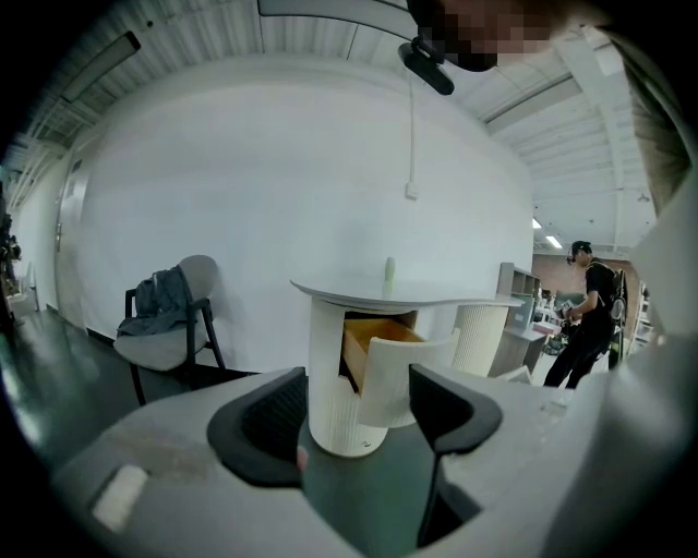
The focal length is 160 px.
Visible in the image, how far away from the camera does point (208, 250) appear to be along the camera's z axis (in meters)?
0.729

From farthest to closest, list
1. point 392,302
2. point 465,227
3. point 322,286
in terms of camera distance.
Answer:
point 465,227 > point 322,286 > point 392,302

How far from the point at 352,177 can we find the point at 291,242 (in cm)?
51.6

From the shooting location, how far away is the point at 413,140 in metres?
0.912

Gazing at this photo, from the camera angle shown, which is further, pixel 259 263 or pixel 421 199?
pixel 421 199

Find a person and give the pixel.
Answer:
[593,316]

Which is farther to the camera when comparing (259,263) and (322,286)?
(259,263)

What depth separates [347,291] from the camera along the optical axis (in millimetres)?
365

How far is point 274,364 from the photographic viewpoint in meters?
0.893

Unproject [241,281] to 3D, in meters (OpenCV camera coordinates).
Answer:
(-0.605, 0.000, 0.797)

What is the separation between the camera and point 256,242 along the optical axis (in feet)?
2.597

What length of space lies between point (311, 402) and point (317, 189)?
3.383 ft

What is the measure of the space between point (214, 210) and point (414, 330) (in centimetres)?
113.2

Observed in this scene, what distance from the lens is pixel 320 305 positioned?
465 millimetres

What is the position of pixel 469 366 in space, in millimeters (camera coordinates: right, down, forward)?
(679, 496, 775)

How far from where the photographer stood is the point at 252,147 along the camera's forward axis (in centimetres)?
70.2

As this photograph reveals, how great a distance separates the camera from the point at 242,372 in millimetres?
841

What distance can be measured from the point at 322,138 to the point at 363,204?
0.483 m
